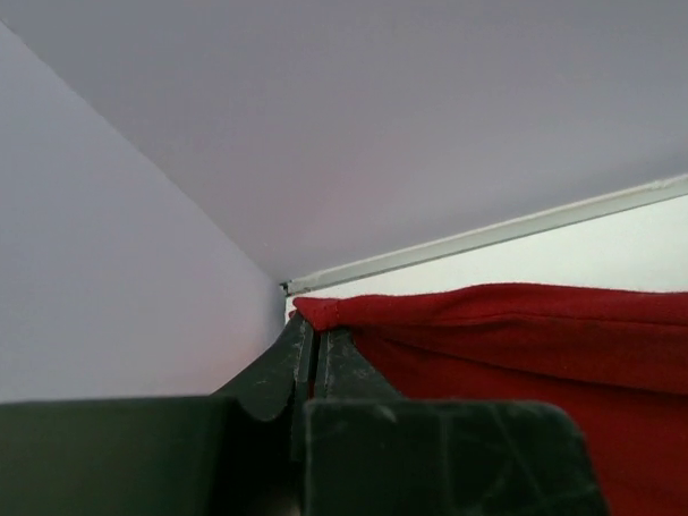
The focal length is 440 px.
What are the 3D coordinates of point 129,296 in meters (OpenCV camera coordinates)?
(-0.234, 0.042, 0.479)

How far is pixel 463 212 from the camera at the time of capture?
2.212 ft

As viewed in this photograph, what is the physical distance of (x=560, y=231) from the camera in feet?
2.12

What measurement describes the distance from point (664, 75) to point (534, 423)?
2.034ft

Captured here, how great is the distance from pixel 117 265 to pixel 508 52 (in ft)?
1.56

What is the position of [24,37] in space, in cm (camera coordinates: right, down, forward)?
(-31.5, -21.6, 43.5)

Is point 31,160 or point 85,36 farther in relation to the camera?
point 85,36

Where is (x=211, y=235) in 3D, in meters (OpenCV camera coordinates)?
(-0.196, -0.033, 0.654)

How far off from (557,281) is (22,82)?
0.66 metres

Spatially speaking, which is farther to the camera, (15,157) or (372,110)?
(372,110)

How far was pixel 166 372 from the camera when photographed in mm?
498

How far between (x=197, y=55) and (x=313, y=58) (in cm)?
12.0

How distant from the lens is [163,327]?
51.5 cm

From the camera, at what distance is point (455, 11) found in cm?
43.5

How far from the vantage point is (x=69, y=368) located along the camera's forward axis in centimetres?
39.1

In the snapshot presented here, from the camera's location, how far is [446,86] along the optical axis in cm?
50.1

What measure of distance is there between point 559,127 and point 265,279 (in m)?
0.51

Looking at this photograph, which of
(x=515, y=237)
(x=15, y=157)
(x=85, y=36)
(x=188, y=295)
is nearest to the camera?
(x=15, y=157)

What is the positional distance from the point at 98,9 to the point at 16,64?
0.309 ft

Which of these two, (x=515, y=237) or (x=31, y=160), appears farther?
(x=515, y=237)

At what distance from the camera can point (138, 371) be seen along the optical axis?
1.517ft

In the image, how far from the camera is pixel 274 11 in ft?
1.41

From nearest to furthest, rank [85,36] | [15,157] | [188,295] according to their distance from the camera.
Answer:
[15,157]
[85,36]
[188,295]
